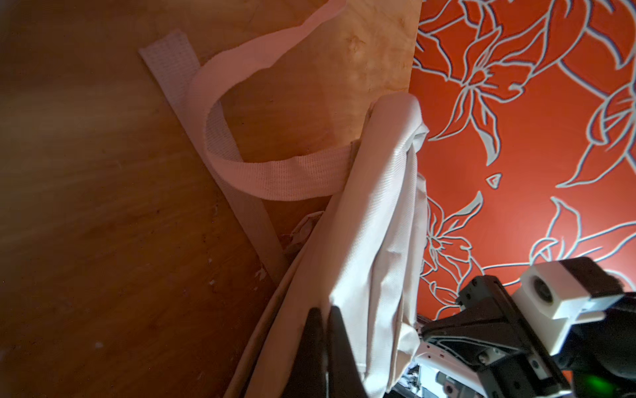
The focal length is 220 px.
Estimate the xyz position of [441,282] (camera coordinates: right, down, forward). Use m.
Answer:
(0.428, 0.299, 0.796)

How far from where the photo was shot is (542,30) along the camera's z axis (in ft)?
1.606

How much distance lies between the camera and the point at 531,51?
20.02 inches

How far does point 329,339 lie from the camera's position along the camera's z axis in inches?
2.91

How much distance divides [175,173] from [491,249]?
0.833m

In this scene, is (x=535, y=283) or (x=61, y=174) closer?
(x=61, y=174)

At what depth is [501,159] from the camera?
23.56 inches

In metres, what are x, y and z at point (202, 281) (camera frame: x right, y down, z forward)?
(-0.086, 0.060, 0.160)

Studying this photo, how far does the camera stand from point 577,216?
55.5cm

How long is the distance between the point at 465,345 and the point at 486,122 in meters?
0.544

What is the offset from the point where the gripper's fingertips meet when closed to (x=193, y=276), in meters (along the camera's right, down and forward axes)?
(-0.088, 0.003, 0.058)

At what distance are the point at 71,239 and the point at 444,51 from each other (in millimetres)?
753

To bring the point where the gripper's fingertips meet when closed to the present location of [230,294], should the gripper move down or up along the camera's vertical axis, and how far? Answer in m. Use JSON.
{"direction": "down", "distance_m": 0.029}

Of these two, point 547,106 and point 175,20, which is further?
point 547,106

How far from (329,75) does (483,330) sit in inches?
12.27

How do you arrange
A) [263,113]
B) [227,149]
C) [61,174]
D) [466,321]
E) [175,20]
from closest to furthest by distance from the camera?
[61,174], [175,20], [227,149], [263,113], [466,321]

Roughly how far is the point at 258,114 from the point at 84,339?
15.4cm

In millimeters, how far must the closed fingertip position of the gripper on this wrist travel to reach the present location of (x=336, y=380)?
36

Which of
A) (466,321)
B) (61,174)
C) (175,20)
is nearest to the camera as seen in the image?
(61,174)

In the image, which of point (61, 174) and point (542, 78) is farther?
point (542, 78)

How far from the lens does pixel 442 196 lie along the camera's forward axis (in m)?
0.704

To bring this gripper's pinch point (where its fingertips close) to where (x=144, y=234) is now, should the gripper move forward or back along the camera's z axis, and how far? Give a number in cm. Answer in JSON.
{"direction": "forward", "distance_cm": 2.6}

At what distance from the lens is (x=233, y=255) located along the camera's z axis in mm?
181

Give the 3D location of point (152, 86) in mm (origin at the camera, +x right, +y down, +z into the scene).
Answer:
(-84, -49, 110)

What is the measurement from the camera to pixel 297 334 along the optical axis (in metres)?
0.110

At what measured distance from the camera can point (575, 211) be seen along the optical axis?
0.554m

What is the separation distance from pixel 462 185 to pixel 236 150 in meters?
0.698
